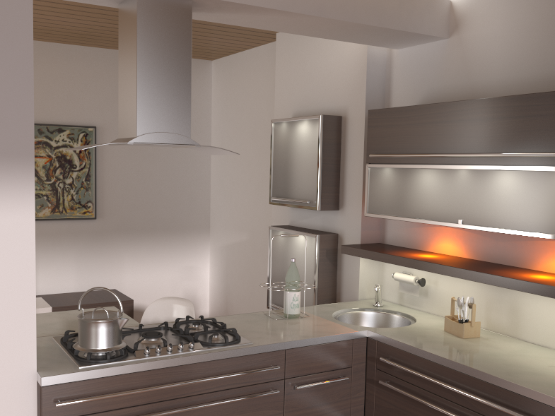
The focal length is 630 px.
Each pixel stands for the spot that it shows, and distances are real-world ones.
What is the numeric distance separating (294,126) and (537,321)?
6.41ft

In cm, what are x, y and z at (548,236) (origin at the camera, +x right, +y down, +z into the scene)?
(110, 12, 258)

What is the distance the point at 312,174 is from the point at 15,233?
2.08m

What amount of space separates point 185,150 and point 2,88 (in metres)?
3.56

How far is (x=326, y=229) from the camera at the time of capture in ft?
13.6

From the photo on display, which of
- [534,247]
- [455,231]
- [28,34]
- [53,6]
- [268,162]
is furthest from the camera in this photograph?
[268,162]

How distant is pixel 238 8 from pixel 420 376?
1.85m

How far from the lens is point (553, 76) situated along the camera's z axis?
291 cm

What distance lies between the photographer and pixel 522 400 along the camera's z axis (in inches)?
94.8

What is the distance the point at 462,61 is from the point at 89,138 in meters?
3.26

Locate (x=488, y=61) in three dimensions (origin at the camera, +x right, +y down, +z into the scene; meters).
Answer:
(1.06, -0.74, 3.22)

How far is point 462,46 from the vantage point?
3354mm

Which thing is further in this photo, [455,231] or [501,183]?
[455,231]

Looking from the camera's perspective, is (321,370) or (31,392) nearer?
(31,392)

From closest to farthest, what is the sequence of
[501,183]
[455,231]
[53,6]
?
1. [501,183]
2. [455,231]
3. [53,6]

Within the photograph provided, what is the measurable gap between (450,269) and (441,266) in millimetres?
54

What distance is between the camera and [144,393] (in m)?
2.56

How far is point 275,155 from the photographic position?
4382 mm

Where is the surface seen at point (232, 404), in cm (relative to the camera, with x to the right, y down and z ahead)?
(-20, 88, 279)

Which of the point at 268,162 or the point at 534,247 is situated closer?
the point at 534,247

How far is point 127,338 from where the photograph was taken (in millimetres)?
2870

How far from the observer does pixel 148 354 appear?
2625mm

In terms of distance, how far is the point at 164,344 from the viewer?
8.92 ft
